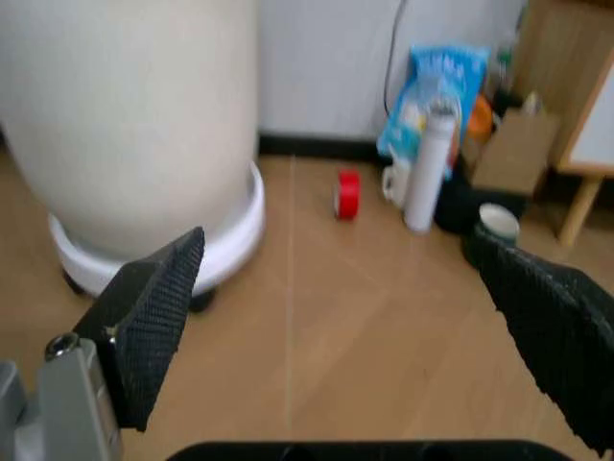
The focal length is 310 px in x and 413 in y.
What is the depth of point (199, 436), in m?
0.44
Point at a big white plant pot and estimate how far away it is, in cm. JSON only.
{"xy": [126, 115], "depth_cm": 37.7}
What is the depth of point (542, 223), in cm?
84.4
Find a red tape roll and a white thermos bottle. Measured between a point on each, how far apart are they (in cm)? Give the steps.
Red tape roll: pixel (347, 194), depth ~ 73.8 cm
White thermos bottle: pixel (422, 168), depth ~ 71.6 cm
Gap across the image ~ 17.5 cm
Depth gap = 73.8 - 71.6 = 2.2 cm
Distance = sqrt(gap across the image**2 + depth gap**2) = sqrt(17.5**2 + 2.2**2) = 17.6 cm
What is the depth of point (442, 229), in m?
0.79
